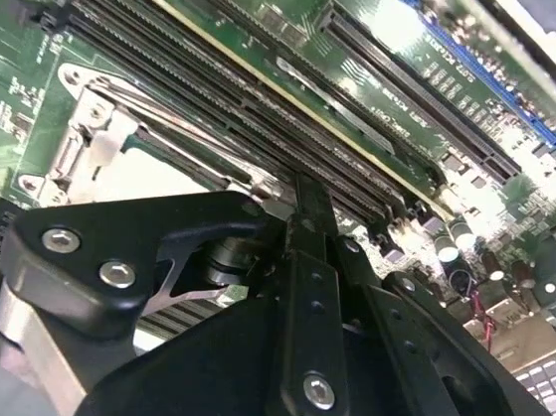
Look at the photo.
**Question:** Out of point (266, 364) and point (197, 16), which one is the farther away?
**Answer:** point (197, 16)

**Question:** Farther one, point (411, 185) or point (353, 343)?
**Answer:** point (411, 185)

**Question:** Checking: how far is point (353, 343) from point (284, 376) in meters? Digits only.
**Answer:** 0.029

